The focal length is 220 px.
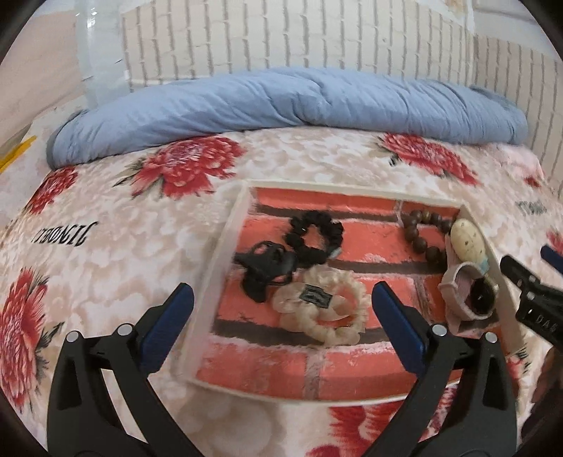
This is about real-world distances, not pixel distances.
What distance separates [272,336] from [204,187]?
0.26 m

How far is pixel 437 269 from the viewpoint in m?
0.20

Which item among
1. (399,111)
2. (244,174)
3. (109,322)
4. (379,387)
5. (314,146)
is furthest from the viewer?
(399,111)

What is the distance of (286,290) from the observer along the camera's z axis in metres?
0.18

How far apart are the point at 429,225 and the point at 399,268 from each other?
0.336ft

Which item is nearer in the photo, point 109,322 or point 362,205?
point 109,322

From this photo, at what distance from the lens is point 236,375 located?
0.14 metres

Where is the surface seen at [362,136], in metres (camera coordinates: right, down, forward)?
(0.208, -0.225, 0.498)

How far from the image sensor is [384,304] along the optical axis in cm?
9.2

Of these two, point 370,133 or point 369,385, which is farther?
point 370,133

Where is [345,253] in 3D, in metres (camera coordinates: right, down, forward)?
(0.070, 0.032, 0.229)

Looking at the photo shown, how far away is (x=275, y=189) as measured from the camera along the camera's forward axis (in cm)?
28.1

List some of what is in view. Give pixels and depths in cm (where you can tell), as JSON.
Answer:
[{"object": "teal tassel", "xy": [484, 265]}, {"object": "cream scrunchie", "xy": [323, 309], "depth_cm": 16.5}, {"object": "brown bead bracelet", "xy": [422, 232]}, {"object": "shallow white tray", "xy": [228, 225], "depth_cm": 21.6}, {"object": "black scrunchie", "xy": [315, 236], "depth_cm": 24.4}, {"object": "rolled blue quilt", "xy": [281, 102], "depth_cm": 47.4}]

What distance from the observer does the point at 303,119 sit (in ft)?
1.69

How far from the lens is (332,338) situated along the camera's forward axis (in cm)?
14.6

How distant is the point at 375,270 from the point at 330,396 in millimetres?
134

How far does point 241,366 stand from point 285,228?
16.1 cm

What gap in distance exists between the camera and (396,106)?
0.48m
